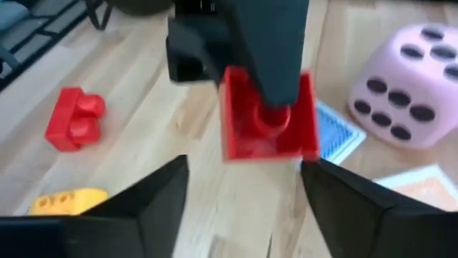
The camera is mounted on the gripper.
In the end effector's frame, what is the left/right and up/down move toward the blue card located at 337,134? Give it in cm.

8.9 to the right, 2.5 down

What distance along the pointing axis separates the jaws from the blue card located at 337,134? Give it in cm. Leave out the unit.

10.1

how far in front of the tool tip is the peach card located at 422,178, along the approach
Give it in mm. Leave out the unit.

63

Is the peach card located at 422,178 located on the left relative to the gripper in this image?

nope

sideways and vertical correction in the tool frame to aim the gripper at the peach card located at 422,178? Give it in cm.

14.5 to the right, 4.7 down

